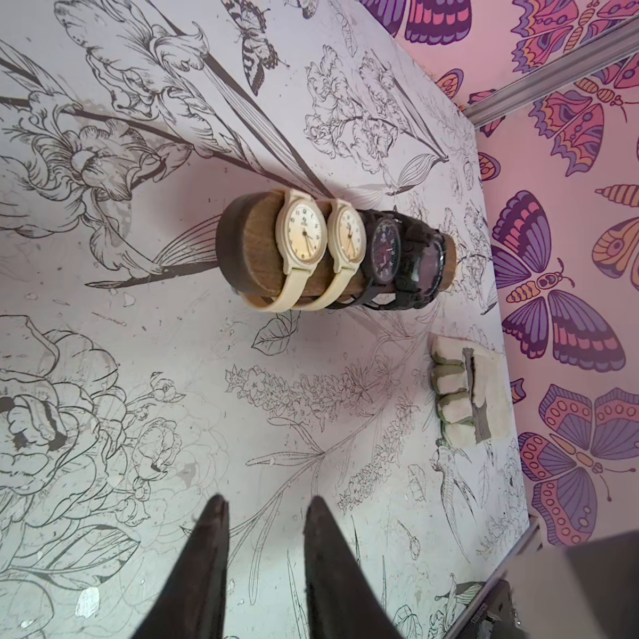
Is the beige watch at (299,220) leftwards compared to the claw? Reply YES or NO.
NO
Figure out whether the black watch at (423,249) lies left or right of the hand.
right
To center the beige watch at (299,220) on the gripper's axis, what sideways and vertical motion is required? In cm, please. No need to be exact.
right: 1 centimetre and up: 5 centimetres
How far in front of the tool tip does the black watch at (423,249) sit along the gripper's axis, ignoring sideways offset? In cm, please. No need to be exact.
18 centimetres
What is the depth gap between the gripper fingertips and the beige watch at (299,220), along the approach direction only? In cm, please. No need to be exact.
12 centimetres
